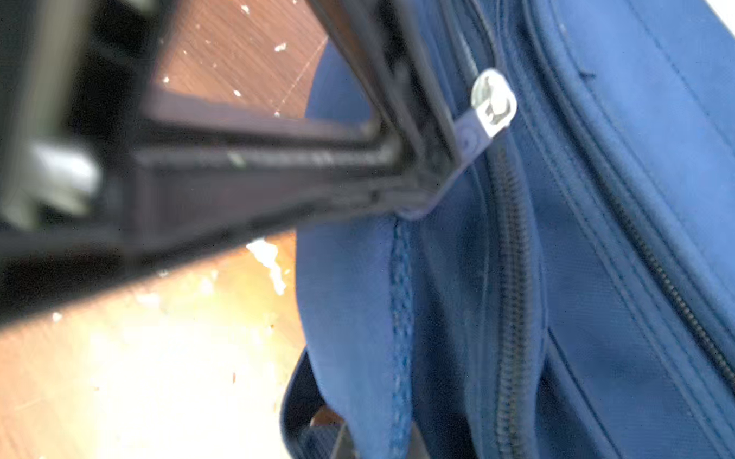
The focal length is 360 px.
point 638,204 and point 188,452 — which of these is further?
point 188,452

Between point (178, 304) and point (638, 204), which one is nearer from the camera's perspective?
point (638, 204)

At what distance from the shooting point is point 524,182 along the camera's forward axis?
102 millimetres

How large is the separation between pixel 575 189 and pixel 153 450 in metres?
0.191

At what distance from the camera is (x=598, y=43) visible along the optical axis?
119 mm

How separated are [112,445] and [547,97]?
214 mm

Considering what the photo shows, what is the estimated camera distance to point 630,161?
10.9cm

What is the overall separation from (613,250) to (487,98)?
0.057m

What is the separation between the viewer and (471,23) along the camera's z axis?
0.369 ft

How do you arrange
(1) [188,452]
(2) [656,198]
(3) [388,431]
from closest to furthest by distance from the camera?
(3) [388,431]
(2) [656,198]
(1) [188,452]

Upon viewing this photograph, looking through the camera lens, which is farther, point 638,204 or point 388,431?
point 638,204

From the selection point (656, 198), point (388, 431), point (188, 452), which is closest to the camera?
point (388, 431)

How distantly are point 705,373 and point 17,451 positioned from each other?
255 mm

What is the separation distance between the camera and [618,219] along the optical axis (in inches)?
4.36

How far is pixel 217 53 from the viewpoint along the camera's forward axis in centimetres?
20.6

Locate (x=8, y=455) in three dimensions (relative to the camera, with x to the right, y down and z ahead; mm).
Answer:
(-156, 91, 147)

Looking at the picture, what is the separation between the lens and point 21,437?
0.150m

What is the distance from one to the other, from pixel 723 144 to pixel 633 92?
33mm

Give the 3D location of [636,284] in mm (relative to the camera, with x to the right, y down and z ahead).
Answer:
(77, 15, 110)

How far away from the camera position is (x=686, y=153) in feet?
0.382

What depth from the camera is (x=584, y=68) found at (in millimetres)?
115

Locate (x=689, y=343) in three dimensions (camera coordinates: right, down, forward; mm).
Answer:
(90, 30, 108)
